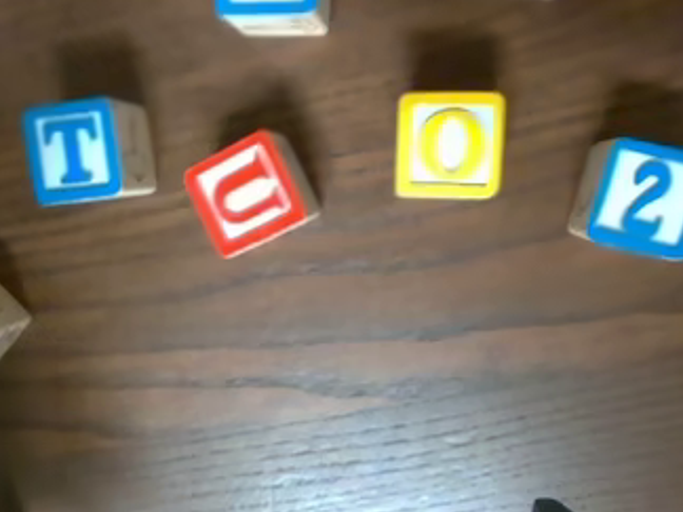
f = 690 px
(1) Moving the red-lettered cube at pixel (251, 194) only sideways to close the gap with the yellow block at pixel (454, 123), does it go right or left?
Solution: Right
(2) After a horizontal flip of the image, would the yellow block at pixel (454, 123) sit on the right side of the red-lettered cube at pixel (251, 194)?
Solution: No
